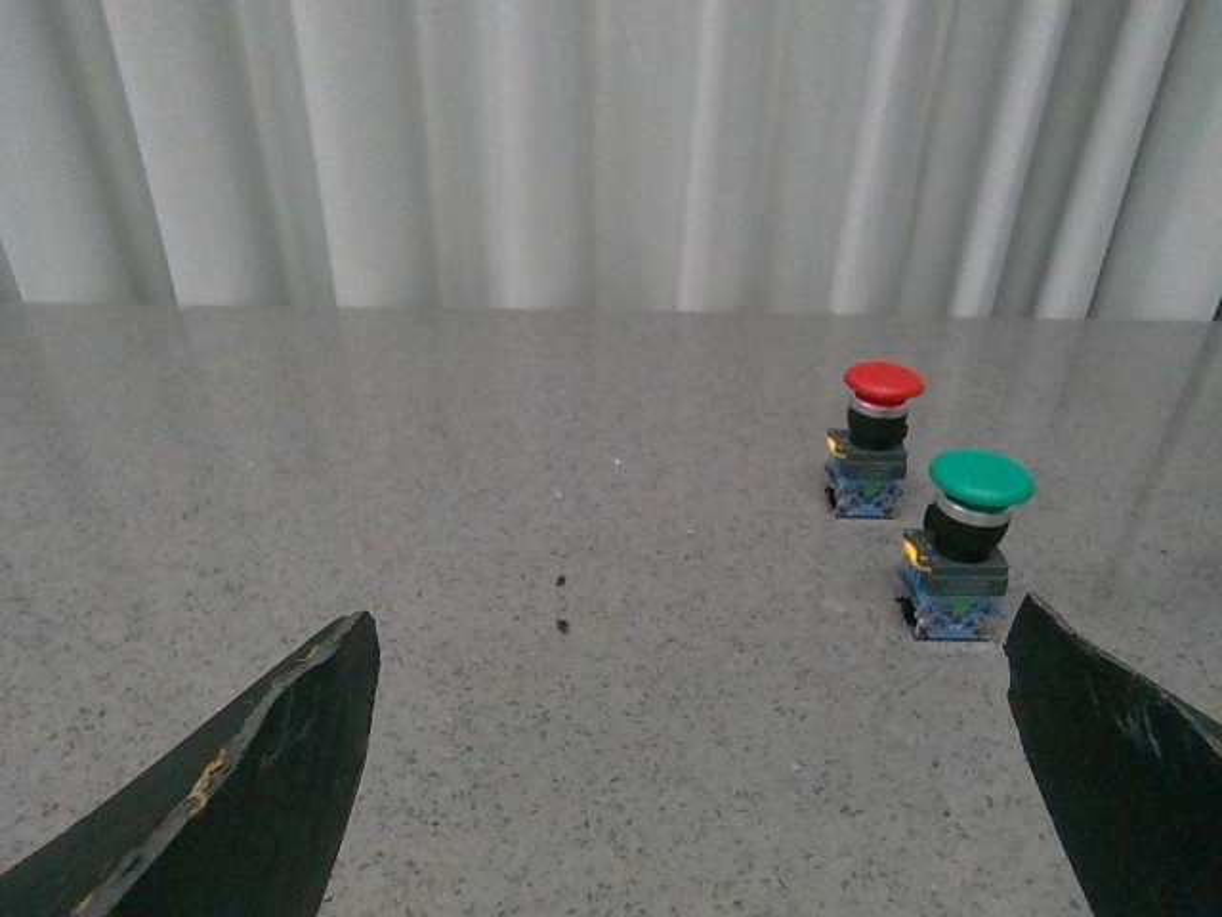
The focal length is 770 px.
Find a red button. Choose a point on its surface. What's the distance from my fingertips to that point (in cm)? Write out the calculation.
Where the fingertips would meet: pixel (677, 630), depth ≈ 10.2 cm
Red button: pixel (881, 383), depth ≈ 36.8 cm
Ahead = object depth - fingertip depth = 36.8 - 10.2 = 26.6 cm
Right of the fingertips ≈ 12.2 cm
Down from the fingertips ≈ -6.3 cm
Total distance = √(ahead² + right² + down²) = √(26.6² + 12.2² + (-6.3)²) = 29.9 cm
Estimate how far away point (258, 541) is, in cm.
38.2
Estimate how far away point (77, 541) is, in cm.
38.3
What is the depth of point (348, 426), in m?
0.49
